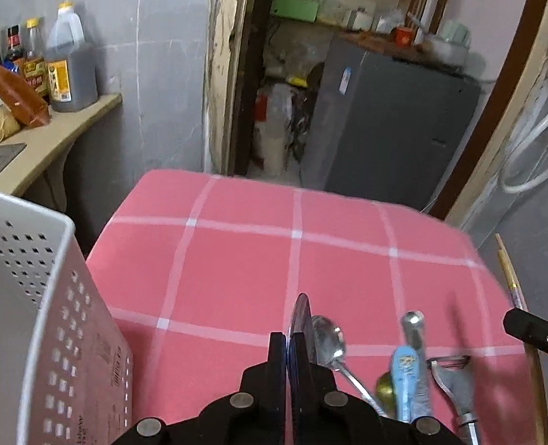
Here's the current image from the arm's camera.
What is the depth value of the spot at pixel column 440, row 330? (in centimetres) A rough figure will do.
23 centimetres
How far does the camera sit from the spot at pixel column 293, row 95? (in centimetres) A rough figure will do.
149 centimetres
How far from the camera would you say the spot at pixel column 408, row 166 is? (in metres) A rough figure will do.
1.08 metres
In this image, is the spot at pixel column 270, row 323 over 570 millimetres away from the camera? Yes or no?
no
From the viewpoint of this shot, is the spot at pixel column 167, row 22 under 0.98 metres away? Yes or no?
yes
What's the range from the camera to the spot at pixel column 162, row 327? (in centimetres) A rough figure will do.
22 centimetres
